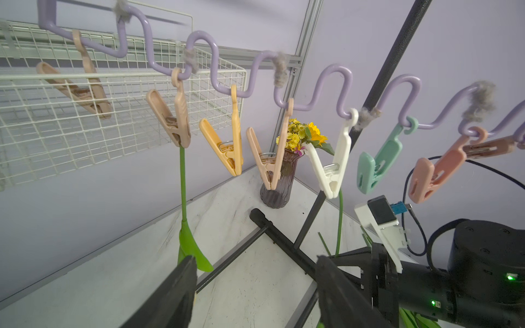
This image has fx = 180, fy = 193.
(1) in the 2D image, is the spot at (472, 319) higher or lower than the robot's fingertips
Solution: Lower.
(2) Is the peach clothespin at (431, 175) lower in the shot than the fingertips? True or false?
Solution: False.
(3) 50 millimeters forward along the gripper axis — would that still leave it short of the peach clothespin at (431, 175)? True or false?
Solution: True.
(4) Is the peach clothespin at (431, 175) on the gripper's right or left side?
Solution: Right.
